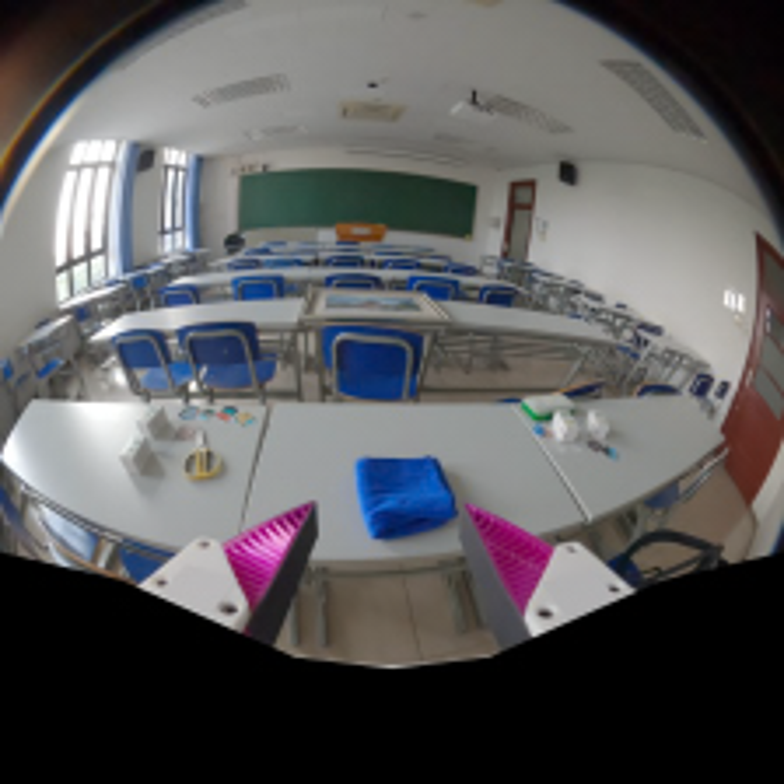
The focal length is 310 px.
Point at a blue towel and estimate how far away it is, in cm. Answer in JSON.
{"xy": [397, 495], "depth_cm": 46.8}
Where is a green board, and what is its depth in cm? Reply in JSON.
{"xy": [306, 197], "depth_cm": 564.6}
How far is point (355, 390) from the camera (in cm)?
131.5
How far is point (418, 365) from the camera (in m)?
1.193
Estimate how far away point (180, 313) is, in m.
1.271
